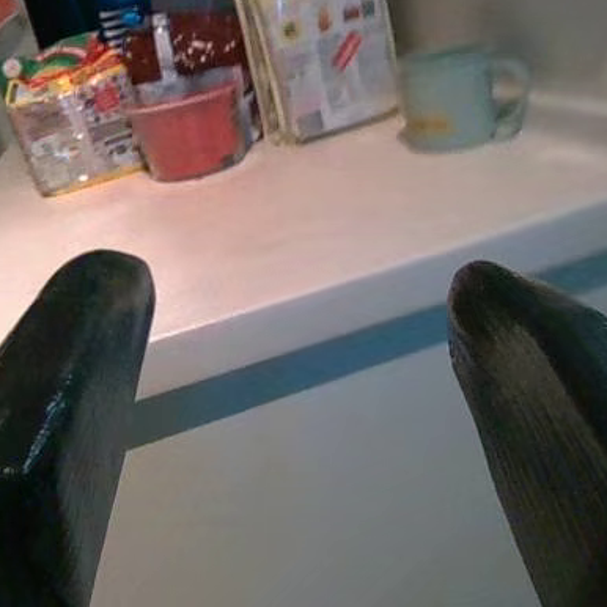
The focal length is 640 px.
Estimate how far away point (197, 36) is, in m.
0.752
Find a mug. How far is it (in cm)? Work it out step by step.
Location: (453, 110)
Edge pixels: (402, 100), (528, 97)
Size in pixels = sqrt((528 - 402)**2 + (100 - 97)**2) = 126 px
True size ~ 10.6 cm
Distance = focal length * true size / size in pixels = 640 * 10.6 / 126 = 53.8 cm
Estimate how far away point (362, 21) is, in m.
0.695
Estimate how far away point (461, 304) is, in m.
0.101
